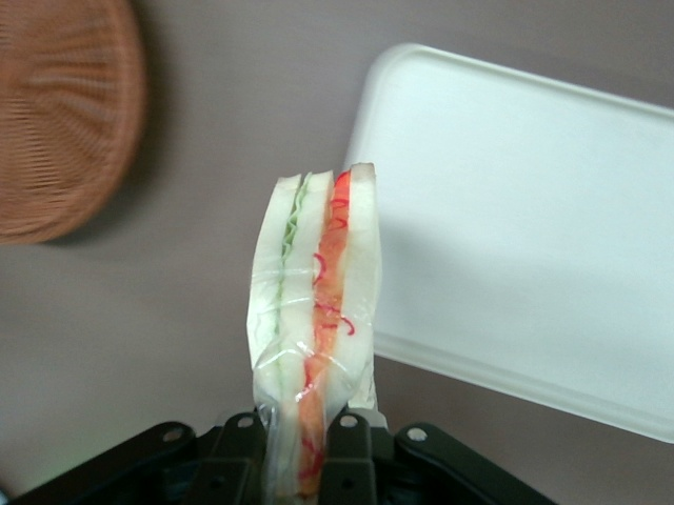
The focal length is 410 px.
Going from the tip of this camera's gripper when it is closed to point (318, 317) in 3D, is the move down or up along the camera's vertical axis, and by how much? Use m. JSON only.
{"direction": "up", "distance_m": 0.033}

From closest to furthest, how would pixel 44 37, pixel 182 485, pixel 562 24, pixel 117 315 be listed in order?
1. pixel 182 485
2. pixel 562 24
3. pixel 44 37
4. pixel 117 315

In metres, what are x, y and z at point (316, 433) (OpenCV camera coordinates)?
(-0.007, 0.050, 0.116)

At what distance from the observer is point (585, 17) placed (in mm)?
307

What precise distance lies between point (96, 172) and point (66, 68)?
9.1 cm

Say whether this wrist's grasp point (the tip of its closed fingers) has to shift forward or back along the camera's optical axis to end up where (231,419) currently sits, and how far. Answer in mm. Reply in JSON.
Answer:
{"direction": "back", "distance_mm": 45}

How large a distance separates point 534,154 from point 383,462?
305 mm

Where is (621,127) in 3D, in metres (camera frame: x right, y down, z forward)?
(0.223, -0.103, 0.320)

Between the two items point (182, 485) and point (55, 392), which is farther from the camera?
point (55, 392)

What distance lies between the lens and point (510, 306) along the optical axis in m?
0.366

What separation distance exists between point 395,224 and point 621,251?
0.191 m

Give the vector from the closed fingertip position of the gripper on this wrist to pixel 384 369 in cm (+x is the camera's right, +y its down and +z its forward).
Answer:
(5.6, 5.7, 23.6)

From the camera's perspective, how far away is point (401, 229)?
36.5cm

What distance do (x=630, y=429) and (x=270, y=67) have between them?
1.519 feet

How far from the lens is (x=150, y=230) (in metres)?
0.401

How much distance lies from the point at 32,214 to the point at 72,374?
0.631 ft

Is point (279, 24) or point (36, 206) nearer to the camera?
point (279, 24)

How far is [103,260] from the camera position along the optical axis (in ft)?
1.365

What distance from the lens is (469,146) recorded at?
340 millimetres

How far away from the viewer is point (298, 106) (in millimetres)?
353

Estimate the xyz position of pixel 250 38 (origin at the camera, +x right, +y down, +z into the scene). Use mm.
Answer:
(-76, -187, 345)

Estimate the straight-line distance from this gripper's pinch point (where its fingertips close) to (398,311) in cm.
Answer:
23.0

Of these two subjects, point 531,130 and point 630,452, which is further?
point 630,452

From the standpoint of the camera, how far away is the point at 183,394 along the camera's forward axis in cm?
44.4

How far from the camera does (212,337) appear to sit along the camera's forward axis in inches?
16.61

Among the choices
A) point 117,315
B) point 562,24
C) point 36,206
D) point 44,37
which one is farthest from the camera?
point 117,315

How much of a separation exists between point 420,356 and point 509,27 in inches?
11.35
